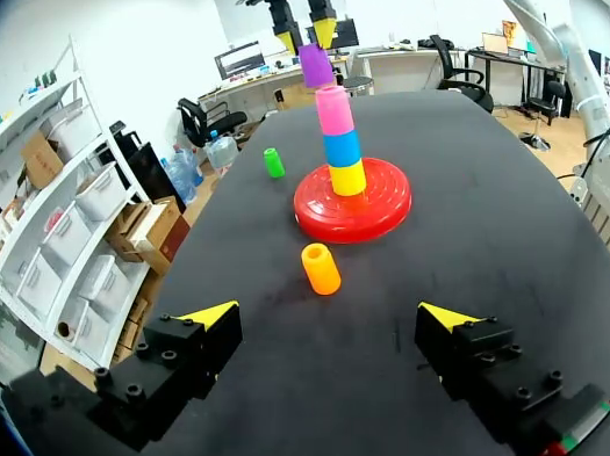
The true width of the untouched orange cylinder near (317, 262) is 3.0 cm.
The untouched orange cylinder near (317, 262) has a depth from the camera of 22.7 cm.
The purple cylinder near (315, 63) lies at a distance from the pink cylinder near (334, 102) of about 5.3 cm.
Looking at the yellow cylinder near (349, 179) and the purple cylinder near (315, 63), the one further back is the yellow cylinder.
